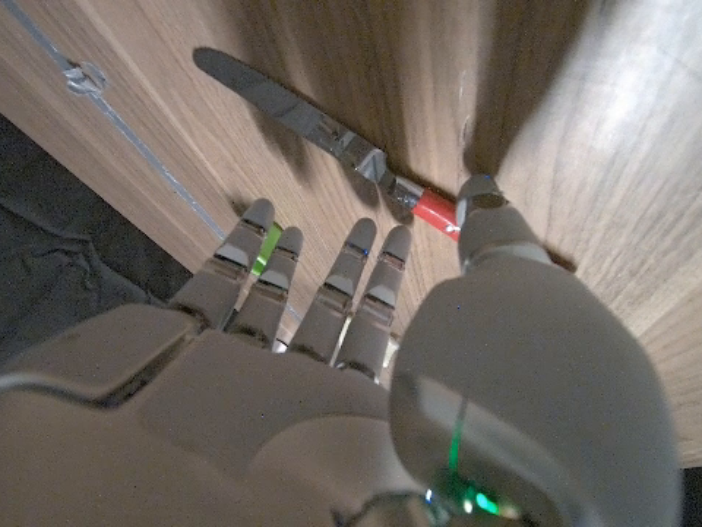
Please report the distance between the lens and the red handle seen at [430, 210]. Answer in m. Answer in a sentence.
The distance from the camera to the red handle seen at [430, 210] comes out to 0.165 m.

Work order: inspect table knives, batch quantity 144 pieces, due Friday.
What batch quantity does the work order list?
144 pieces

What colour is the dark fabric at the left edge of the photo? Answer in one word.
Black

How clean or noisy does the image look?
Grainy and somewhat soft

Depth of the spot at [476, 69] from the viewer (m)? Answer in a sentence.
By my estimate, the spot at [476, 69] is 0.112 m from the camera.

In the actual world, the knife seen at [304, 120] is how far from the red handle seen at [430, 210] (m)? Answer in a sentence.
The segment joining the knife seen at [304, 120] and the red handle seen at [430, 210] has a length of 0.074 m.

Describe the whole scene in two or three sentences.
A grey robotic hand with jointed fingers reaches over a wood-grain surface. A knife with a metal blade and a red handle lies near the thumb, and a strip of clear material runs along the surface to the left. Dark fabric is visible beyond the edge, and small green lights glow near the bottom of the hand.

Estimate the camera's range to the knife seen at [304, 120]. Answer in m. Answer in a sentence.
The knife seen at [304, 120] has a depth from the camera of 0.162 m.

